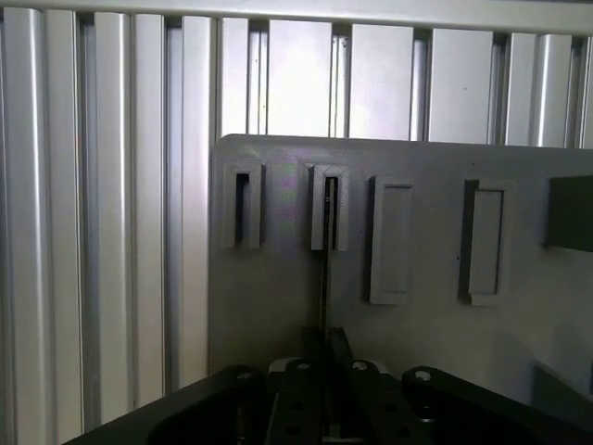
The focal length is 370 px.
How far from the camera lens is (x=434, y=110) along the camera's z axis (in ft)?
0.583

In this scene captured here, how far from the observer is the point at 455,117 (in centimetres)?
17.8

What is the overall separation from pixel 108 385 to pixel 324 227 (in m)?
0.133

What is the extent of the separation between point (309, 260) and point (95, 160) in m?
0.113

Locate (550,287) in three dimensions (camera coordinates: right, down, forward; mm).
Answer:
(127, 30, 179)

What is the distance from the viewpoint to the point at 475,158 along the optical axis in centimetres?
17.3

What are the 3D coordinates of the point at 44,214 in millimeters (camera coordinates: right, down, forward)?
(-119, -6, 171)

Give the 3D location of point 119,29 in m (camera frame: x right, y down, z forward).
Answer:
(-0.082, -0.092, 0.168)

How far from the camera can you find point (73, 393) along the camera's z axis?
0.177m

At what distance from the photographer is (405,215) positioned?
0.165 meters

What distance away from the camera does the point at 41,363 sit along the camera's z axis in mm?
175

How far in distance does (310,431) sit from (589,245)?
0.146 metres

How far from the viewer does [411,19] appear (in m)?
0.174

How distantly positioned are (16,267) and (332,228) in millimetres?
151

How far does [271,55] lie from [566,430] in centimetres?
17.2

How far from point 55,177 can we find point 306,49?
134mm

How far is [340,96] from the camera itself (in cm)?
17.8

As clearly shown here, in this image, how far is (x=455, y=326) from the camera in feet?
0.582
